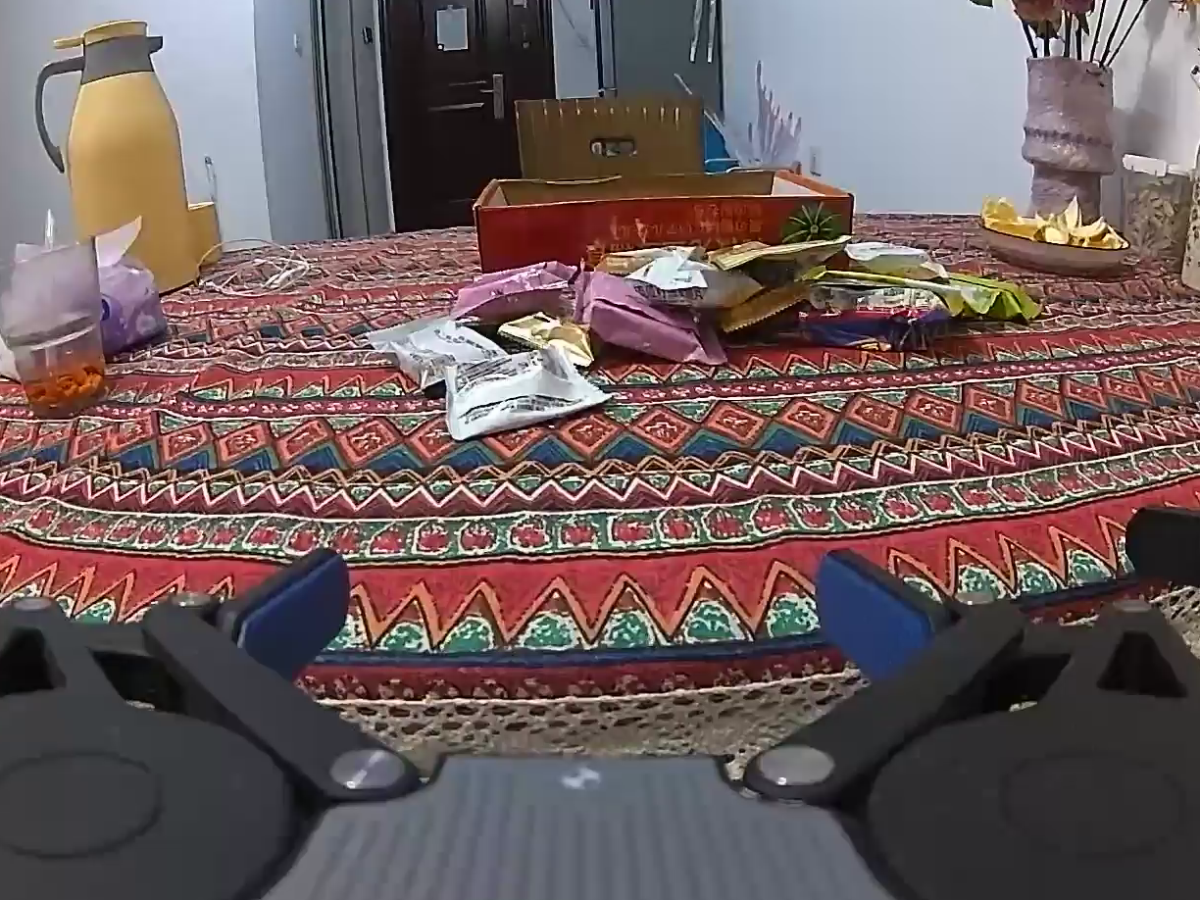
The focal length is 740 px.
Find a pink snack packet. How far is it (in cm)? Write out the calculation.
Position in the image: (609, 304)
Endpoints: (576, 290), (720, 363)
Apparent size = sqrt((720 - 576)^2 + (363 - 290)^2) = 161 px
Real size ≈ 9.6 cm
Depth = focal length * real size / apparent size = 740 * 9.6 / 161 = 44.1 cm
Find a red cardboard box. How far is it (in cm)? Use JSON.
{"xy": [527, 220], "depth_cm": 59.8}
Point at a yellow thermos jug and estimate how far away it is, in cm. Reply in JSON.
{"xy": [125, 145], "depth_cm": 63.6}
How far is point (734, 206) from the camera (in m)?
0.602
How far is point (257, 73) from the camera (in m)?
2.615
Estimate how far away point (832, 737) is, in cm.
6.2
